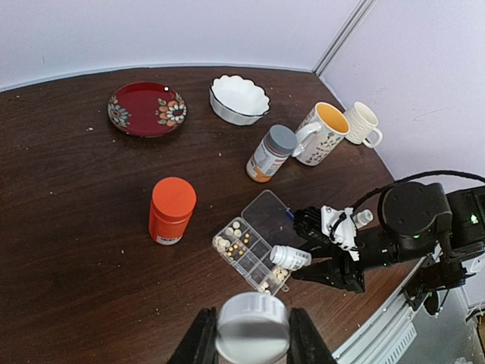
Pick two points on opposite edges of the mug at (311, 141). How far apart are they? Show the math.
Physical size ≈ 14.3 cm
Edges: (296, 159), (339, 110)
Apparent size = sqrt((339 - 296)^2 + (159 - 110)^2) = 65 px
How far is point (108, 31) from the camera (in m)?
0.422
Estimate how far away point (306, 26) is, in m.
0.676
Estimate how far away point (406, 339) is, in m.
0.419
